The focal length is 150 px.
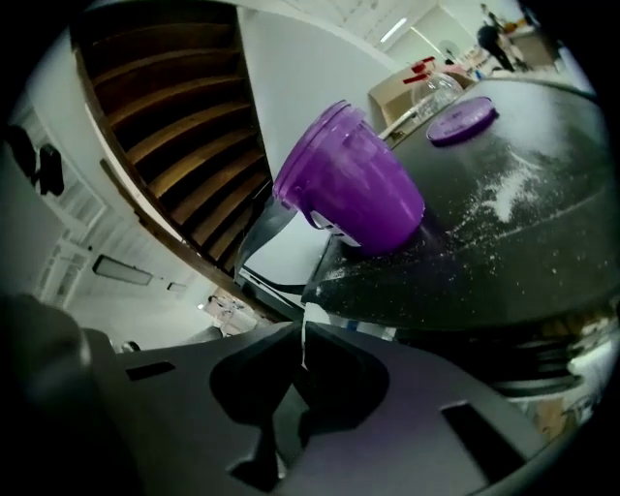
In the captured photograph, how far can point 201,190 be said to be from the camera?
1012 millimetres

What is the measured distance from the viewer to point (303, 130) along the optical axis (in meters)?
1.15

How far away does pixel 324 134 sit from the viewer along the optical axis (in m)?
0.11

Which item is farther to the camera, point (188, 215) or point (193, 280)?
point (193, 280)

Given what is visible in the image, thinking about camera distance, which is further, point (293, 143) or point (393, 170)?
point (293, 143)

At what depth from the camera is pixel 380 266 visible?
184 mm

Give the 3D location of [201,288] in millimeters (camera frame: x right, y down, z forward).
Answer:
(-3333, 1152, 3953)

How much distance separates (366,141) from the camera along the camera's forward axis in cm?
11.4

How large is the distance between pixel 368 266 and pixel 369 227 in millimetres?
68

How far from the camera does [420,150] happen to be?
24.0 cm

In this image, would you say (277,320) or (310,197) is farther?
(277,320)

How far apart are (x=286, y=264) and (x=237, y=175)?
121.9 cm

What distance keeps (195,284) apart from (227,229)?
378.8 cm

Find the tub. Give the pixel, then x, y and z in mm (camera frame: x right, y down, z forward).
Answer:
(354,189), at (47, -62, 136)

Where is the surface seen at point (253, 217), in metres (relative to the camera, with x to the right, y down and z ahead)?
(-0.254, -0.162, 0.661)

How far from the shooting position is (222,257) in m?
1.44

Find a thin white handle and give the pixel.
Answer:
[304,337]

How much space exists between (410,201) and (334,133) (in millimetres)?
113

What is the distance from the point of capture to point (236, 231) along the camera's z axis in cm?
151.7
